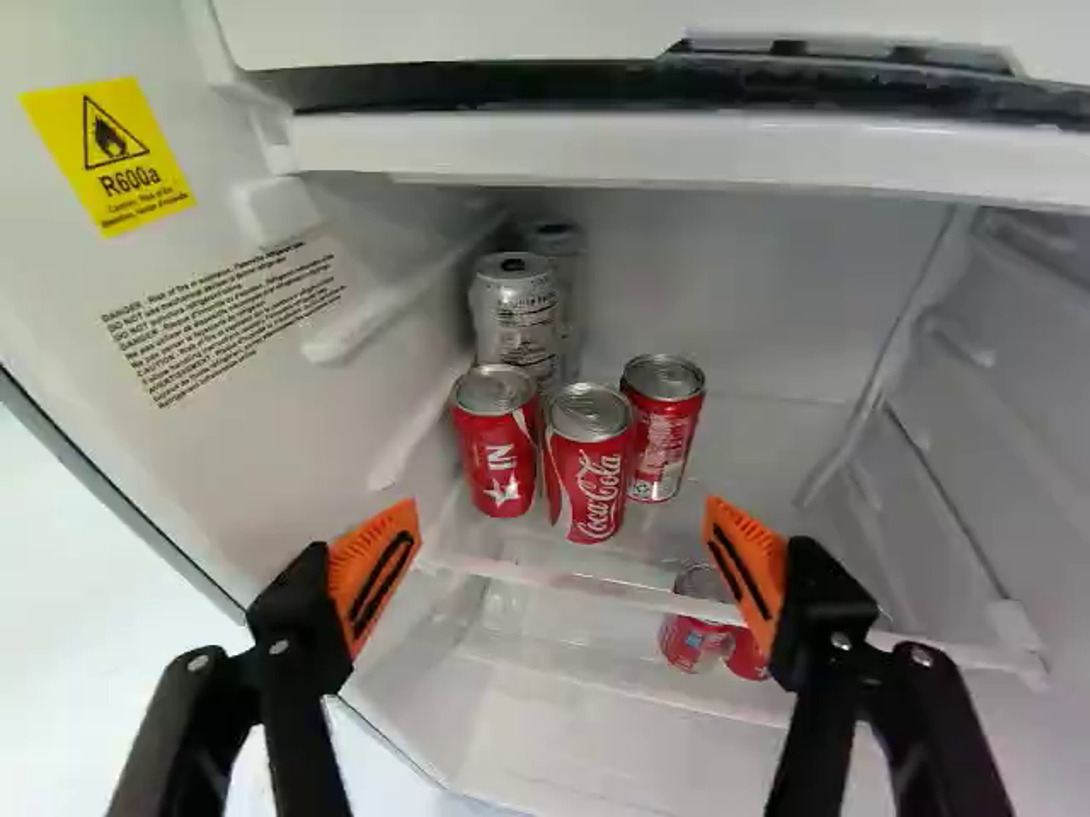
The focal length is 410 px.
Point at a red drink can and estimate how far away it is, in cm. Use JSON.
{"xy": [588, 424], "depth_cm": 23.4}
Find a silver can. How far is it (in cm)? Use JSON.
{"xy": [513, 293], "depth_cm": 27.3}
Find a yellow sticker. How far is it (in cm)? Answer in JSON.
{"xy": [104, 177], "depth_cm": 10.1}
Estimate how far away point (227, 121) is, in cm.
12.7
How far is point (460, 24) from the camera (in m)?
0.102
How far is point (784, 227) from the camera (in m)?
0.342
